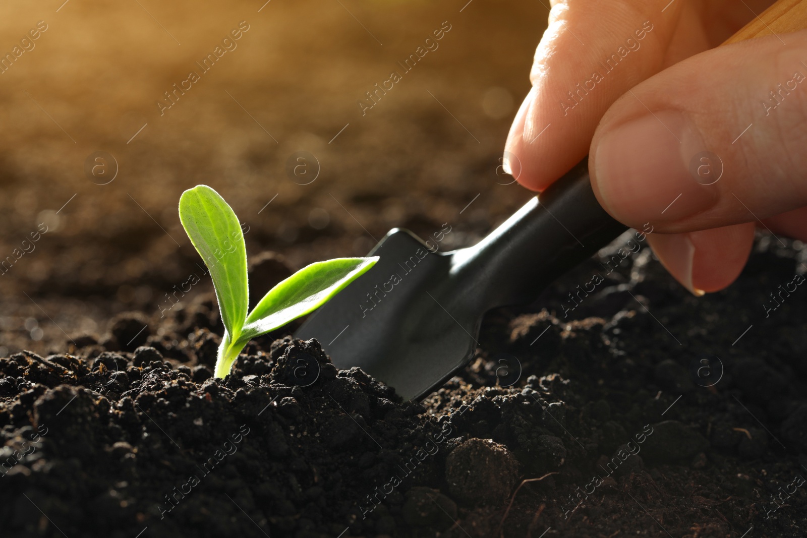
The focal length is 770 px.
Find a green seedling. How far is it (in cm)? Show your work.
Pixel: (234, 282)
Opposite edges: (179, 219), (305, 314)
Span in pixels = sqrt((305 - 179)^2 + (314 - 219)^2) = 158 px
True span: about 2.0 cm
Depth = focal length * true span / span in pixels = 770 * 2.0 / 158 = 9.7 cm
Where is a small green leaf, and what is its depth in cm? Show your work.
Pixel: (220, 251)
Opposite edges: (198, 185), (237, 338)
Span in pixels = sqrt((237 - 198)^2 + (338 - 185)^2) = 158 px
True span: about 2.0 cm
Depth = focal length * true span / span in pixels = 770 * 2.0 / 158 = 9.7 cm
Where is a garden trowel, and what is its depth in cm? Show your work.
Pixel: (454, 287)
Opposite edges: (331, 357), (599, 207)
Span in pixels = sqrt((599 - 331)^2 + (357 - 207)^2) = 307 px
True span: about 4.6 cm
Depth = focal length * true span / span in pixels = 770 * 4.6 / 307 = 11.5 cm
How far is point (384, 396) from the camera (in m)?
0.10
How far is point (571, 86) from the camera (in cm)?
11.9
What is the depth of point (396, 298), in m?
0.12
